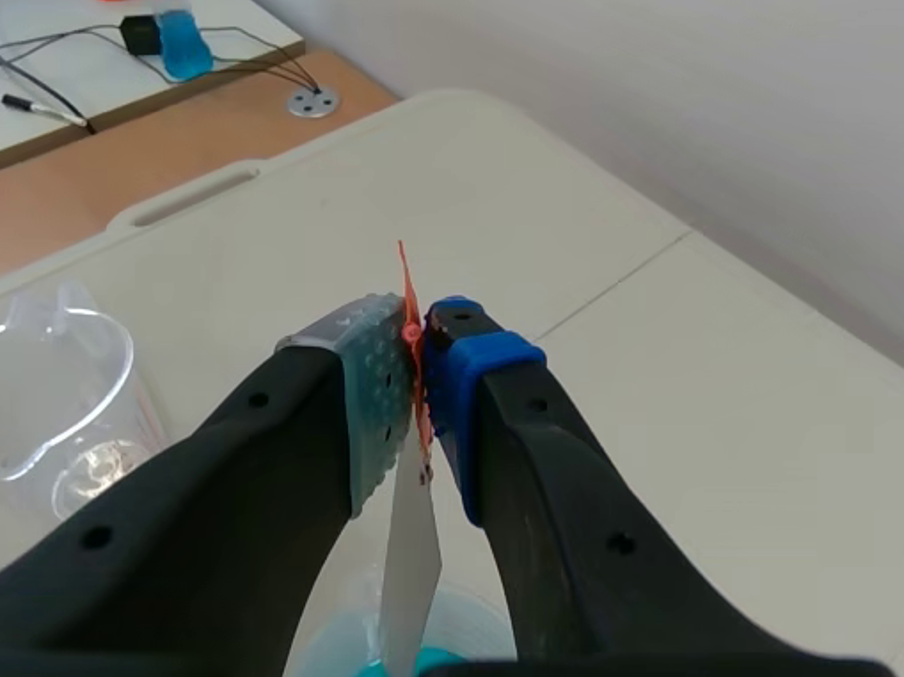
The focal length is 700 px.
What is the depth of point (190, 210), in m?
0.515
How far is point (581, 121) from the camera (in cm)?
74.9
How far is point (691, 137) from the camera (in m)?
0.653
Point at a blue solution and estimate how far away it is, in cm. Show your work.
Pixel: (185, 54)
Edge pixels: (177, 11), (191, 79)
Size in the image = sqrt((191 - 177)**2 + (79 - 11)**2) = 69 px
Real size ~ 9.1 cm
Distance = focal length * real size / size in the image = 700 * 9.1 / 69 = 92.3 cm
